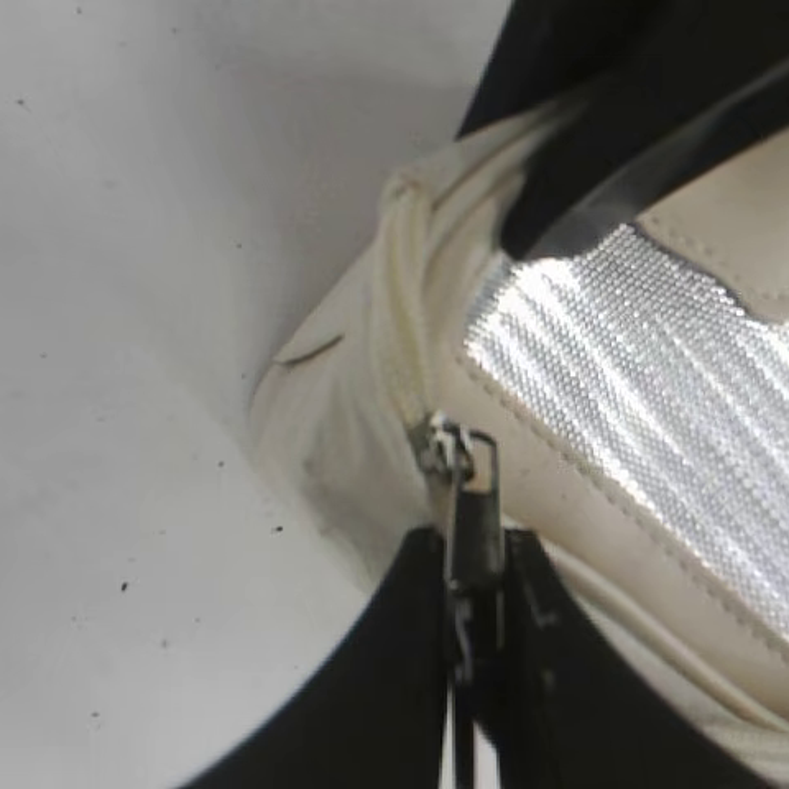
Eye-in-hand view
How far forward along the approach axis does the cream zipper seen at (x=408, y=355) sit relative to the gripper's fingertips? Give it in cm.
0.5 cm.

lateral/vertical alignment correction for the cream zipper seen at (x=408, y=355)
[A] 0.9 cm to the left, 3.8 cm up
[B] 0.9 cm to the left, 3.8 cm down
A

